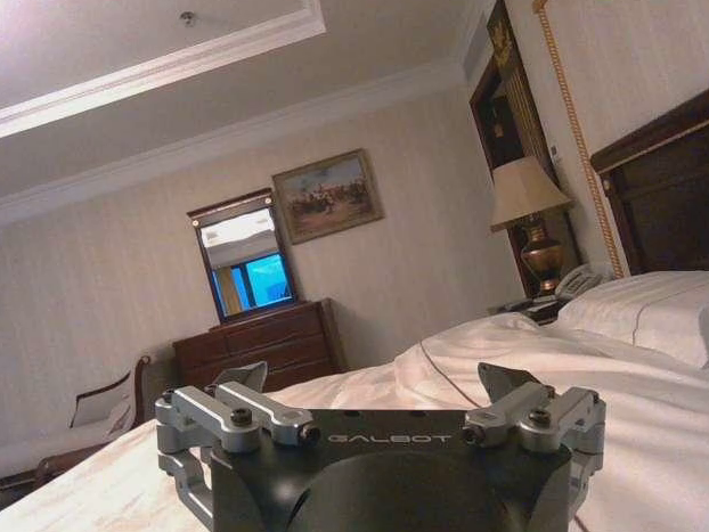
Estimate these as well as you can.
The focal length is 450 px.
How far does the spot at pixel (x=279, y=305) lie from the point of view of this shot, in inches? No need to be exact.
About 146 inches.

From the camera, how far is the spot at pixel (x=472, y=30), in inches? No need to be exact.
The spot at pixel (x=472, y=30) sits about 122 inches away.

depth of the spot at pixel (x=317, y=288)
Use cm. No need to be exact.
The camera is 373 centimetres from the spot at pixel (x=317, y=288).

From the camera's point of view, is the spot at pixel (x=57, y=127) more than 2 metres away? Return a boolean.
True

